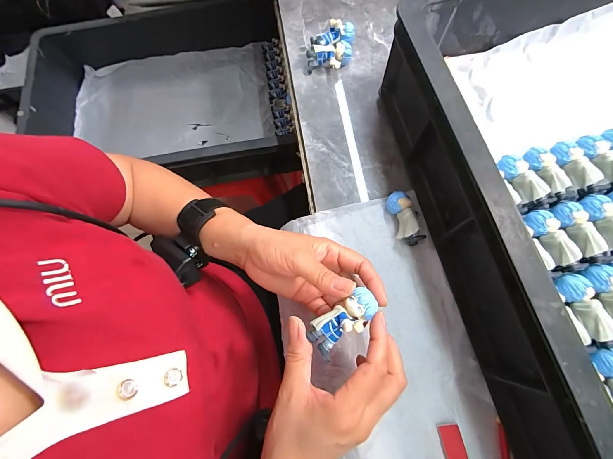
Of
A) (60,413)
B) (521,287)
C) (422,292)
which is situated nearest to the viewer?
(60,413)

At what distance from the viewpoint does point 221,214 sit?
0.285 m

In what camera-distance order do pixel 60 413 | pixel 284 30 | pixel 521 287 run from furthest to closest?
pixel 284 30 > pixel 521 287 > pixel 60 413

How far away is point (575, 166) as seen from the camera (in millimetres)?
280

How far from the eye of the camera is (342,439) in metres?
0.194

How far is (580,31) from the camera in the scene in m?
0.329

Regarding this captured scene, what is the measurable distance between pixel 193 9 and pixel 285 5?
319 millimetres

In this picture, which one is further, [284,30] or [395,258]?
[284,30]

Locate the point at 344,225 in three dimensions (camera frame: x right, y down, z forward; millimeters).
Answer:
(44, -4, 327)

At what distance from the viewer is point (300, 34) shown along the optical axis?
41.6 centimetres

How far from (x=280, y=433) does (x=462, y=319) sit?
0.680 ft

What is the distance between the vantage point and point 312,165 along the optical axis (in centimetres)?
34.8

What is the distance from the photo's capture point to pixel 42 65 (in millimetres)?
666

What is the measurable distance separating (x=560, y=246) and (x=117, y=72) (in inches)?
36.71

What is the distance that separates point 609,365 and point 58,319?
393mm

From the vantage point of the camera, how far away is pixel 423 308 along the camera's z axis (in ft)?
0.970

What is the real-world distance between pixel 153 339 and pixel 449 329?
0.877ft

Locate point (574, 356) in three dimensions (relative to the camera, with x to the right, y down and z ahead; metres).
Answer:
(0.166, 0.078, 0.176)

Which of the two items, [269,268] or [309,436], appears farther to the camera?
[269,268]

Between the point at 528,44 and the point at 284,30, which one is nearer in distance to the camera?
the point at 528,44

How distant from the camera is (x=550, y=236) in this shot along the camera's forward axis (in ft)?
0.855

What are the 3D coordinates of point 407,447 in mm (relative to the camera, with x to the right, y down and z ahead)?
(91, 198, 258)

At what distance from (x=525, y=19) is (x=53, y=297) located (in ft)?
1.596
